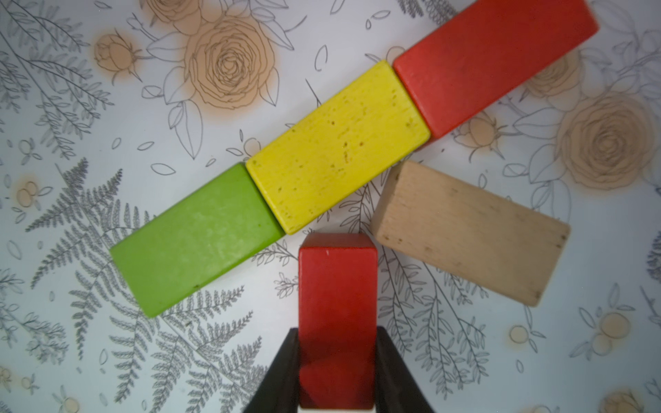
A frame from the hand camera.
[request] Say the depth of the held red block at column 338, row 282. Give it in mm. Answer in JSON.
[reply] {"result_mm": 82}
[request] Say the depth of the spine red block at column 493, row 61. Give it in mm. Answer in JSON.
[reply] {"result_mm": 77}
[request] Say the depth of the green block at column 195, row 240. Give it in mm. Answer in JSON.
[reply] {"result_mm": 86}
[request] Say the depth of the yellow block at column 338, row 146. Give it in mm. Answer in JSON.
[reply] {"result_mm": 81}
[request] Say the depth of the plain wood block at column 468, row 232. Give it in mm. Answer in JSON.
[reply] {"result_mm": 81}
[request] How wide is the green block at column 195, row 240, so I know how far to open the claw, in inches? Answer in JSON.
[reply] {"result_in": 1.2}
